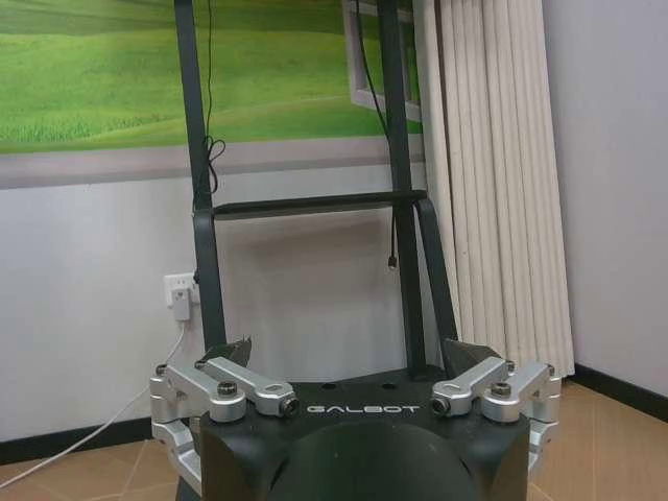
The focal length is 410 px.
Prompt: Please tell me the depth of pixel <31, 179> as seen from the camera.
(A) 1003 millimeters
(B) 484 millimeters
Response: (A)

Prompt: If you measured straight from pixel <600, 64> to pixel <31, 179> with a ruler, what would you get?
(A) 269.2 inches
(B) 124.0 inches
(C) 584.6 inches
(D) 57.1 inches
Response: (D)

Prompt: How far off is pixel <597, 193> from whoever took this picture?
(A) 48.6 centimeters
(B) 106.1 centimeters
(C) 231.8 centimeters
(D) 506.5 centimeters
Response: (B)

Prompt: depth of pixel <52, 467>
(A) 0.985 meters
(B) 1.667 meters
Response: (A)

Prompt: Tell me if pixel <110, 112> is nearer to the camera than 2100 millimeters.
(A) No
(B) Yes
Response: (B)

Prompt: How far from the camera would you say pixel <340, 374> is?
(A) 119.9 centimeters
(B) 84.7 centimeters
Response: (A)

